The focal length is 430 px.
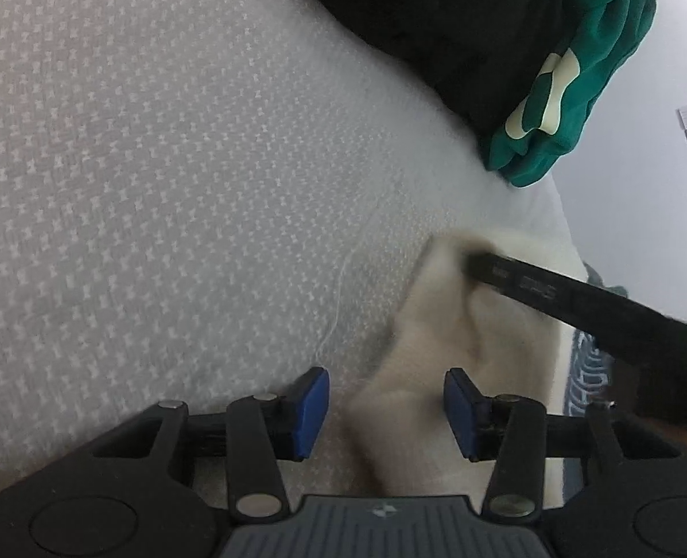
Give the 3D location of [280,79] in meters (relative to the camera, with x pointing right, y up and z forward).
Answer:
(-0.034, 0.103, 0.207)

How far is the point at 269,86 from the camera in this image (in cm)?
19.9

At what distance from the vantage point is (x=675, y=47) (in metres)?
1.11

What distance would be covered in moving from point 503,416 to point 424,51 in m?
0.27

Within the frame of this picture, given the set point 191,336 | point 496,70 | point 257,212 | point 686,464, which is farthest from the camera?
point 496,70

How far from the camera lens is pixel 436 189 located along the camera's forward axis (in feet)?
1.04

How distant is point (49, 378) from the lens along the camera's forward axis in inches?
3.88

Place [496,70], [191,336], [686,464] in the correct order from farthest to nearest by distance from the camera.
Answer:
[496,70], [191,336], [686,464]

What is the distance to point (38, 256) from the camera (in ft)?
0.34

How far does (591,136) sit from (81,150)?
177.2cm

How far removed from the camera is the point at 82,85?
12.1 centimetres

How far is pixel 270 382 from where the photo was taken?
0.16 metres

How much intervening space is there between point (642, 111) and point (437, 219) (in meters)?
1.58

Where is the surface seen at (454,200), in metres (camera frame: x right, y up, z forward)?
(0.089, 0.064, 0.341)

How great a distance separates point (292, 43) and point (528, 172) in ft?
1.14

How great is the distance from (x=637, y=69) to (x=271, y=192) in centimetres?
174.0

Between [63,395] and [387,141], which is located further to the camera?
[387,141]

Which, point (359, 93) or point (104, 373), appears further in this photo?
point (359, 93)

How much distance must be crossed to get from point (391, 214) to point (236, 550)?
0.23m

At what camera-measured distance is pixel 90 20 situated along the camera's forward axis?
0.12 m

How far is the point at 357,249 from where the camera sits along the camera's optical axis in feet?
0.74

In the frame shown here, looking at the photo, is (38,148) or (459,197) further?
(459,197)

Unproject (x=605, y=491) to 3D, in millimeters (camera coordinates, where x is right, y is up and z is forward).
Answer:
(43, -36, 57)
